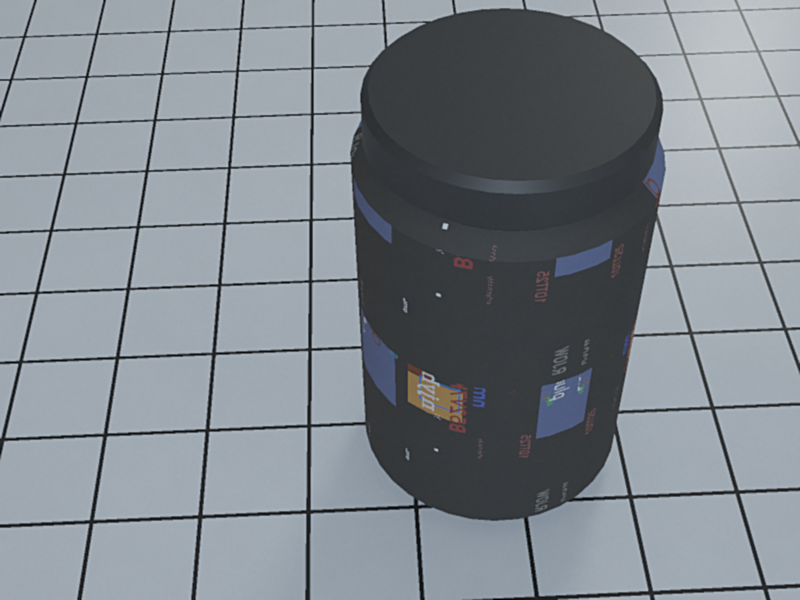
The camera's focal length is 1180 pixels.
the jar at 501,254 depth (from camera) ... 10.7 inches
direct distance the spot at 548,407–the jar at 501,254 ... 2.3 inches
the spot at 316,371 depth estimate ... 15.6 inches
the spot at 694,205 compared to the spot at 513,508, nearer ... The spot at 513,508
